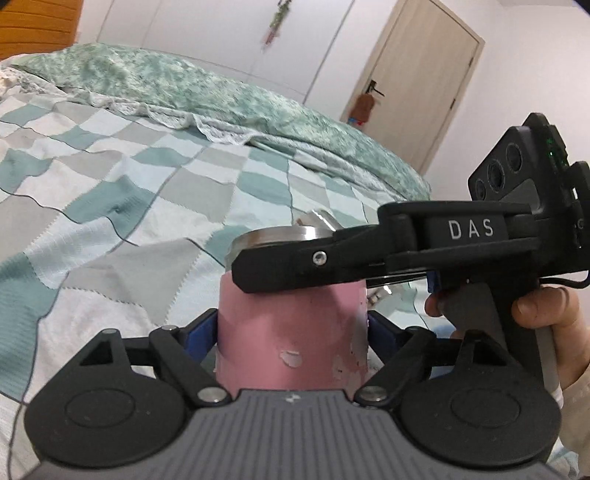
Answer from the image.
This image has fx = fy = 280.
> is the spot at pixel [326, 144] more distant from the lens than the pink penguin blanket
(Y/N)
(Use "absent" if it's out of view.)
absent
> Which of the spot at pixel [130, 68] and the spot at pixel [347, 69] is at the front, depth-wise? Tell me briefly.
The spot at pixel [130, 68] is closest.
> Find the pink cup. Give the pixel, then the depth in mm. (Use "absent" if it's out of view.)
[291, 332], 108 millimetres
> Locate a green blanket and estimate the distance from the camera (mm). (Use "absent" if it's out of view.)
[221, 92], 762 millimetres
